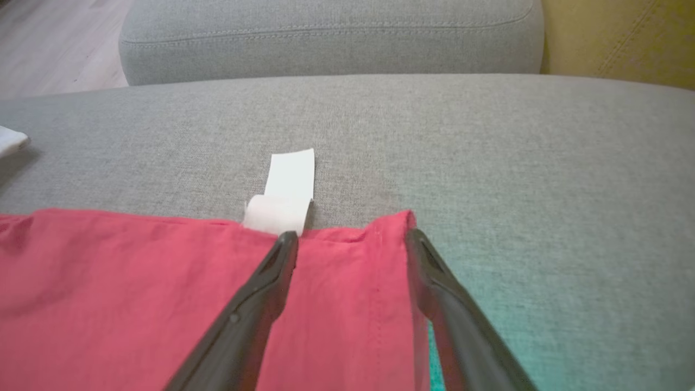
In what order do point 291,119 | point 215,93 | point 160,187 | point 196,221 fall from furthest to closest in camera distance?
point 215,93, point 291,119, point 160,187, point 196,221

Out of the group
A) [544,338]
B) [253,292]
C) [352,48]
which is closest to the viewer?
[253,292]

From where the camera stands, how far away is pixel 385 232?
0.114 meters

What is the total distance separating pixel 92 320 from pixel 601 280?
0.210 meters

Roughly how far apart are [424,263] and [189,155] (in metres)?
0.148

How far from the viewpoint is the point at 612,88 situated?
0.177 m

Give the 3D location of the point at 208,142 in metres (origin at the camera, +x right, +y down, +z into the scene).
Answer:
(-0.085, -0.046, 0.162)

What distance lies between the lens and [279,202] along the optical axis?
12.5 centimetres

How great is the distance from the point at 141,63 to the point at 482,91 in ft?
1.303

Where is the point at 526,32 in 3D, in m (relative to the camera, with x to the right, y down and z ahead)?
(0.189, -0.196, 0.274)

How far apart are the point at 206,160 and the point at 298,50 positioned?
0.678ft

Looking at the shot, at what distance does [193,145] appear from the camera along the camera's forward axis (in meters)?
0.162

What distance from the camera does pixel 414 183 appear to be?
13.5 cm

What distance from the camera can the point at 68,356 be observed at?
100mm

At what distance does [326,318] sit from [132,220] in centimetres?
10.0

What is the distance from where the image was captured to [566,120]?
0.504 feet

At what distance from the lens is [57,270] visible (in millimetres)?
111

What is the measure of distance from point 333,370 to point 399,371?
0.022m

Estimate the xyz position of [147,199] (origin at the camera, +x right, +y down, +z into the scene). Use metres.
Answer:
(-0.108, -0.010, 0.142)

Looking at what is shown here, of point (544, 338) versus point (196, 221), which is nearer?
point (544, 338)

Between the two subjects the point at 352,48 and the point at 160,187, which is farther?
the point at 352,48

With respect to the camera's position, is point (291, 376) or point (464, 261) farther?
point (464, 261)

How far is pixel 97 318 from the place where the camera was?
0.105 m
